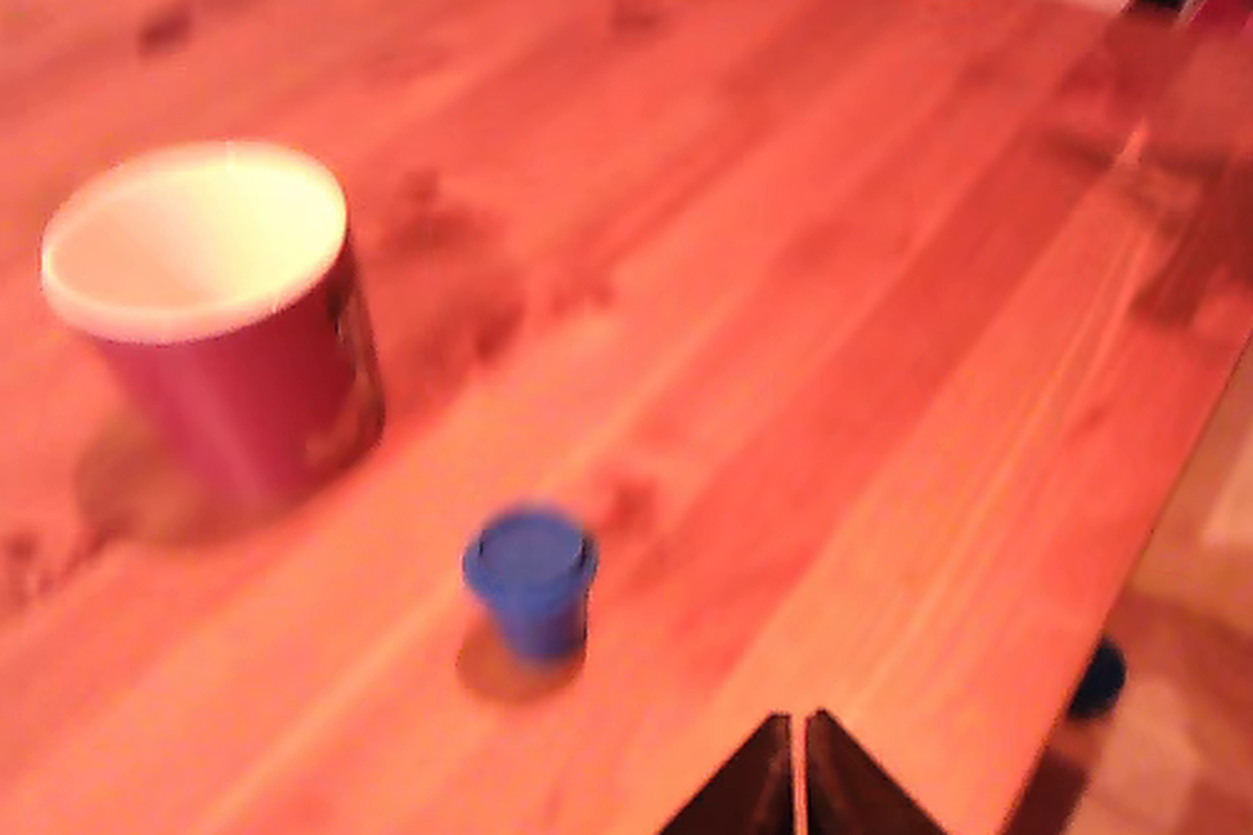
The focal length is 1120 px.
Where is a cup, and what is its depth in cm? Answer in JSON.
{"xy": [200, 259], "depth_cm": 36.1}
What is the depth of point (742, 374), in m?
0.410
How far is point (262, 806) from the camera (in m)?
0.296
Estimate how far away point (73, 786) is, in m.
0.297
